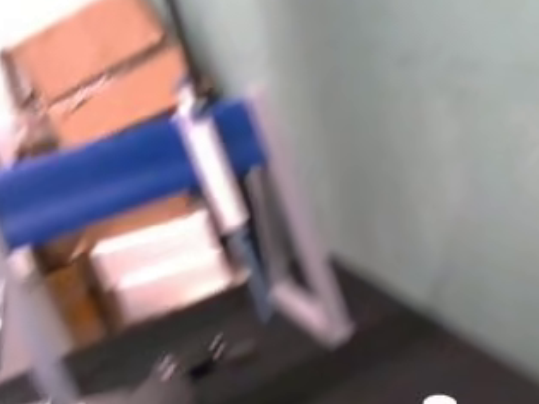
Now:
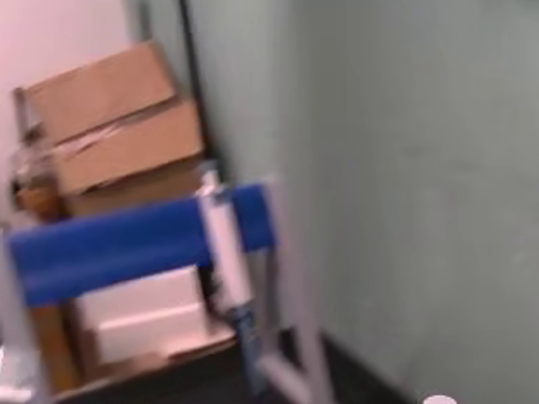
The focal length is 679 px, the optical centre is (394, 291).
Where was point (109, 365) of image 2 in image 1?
[135, 321]
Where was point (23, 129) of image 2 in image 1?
[17, 93]
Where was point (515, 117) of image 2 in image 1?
[513, 0]
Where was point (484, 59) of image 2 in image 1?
out of view
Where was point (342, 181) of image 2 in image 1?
[342, 102]
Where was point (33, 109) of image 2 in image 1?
[22, 69]
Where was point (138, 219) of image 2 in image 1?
[115, 147]
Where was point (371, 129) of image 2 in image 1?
[364, 41]
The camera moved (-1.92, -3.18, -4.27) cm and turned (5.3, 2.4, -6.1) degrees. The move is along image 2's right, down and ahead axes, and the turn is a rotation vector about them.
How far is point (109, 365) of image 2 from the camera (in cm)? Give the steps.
Same point in image 1: (135, 321)
Lens distortion: small
Without the rotation = (135, 321) rotated by (-5.3, -2.4, 6.1) degrees = (95, 355)
Disparity in x = 95 − 109 = -14 px
Pixels from centre = 95 − 394 = -299 px
Depth = (focal length × move right − pixels from centre × move ahead) ÷ disparity = (679 × (-1.92) − (-299) × (-4.27)) ÷ (-14) = (-1303.68 − 1276.73) ÷ (-14) = -2580.41 ÷ (-14) = 184.3 cm
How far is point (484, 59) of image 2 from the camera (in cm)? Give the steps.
Same point in image 1: out of view, so can't triangulate
Estimated depth ≈ 94.6 cm
